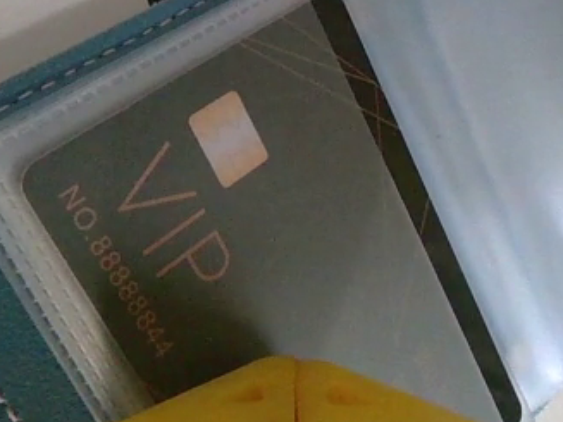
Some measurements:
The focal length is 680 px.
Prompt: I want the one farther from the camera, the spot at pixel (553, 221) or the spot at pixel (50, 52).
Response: the spot at pixel (553, 221)

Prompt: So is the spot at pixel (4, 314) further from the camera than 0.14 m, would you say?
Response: no

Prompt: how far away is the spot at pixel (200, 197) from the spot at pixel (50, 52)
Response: 0.028 m

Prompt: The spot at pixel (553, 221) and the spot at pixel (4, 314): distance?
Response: 0.101 m

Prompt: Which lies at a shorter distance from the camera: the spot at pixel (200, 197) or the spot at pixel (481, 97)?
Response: the spot at pixel (200, 197)

